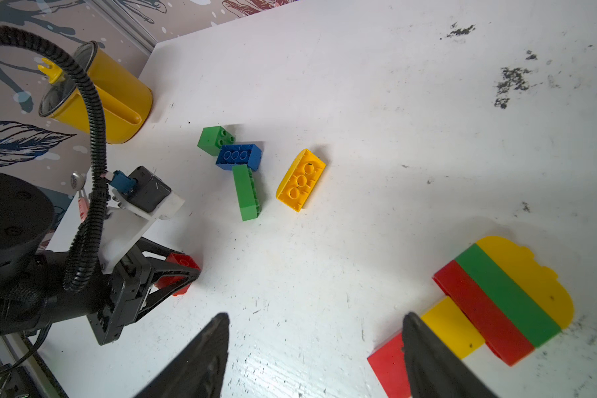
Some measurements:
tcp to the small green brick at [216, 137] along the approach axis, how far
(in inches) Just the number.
11.0
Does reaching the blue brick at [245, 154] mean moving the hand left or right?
left
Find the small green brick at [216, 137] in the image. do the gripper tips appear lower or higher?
lower
